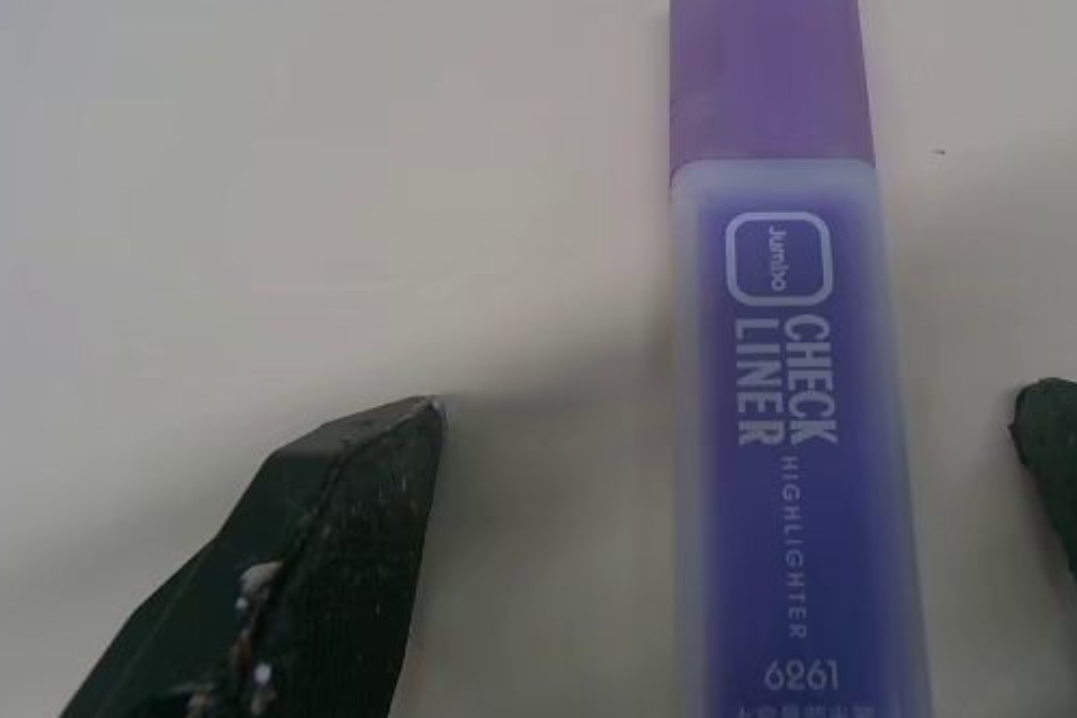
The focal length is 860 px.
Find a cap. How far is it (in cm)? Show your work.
Location: (766, 11)
Edge pixels: (670, 59), (861, 50)
Span in the image = √((861 − 670)² + (59 − 50)²) = 191 px
True span ≈ 2.5 cm
Depth = focal length × true span / span in the image = 860 × 2.5 / 191 = 11.3 cm
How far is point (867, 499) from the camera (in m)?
0.089
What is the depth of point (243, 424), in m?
0.113
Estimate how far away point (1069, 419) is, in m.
0.088
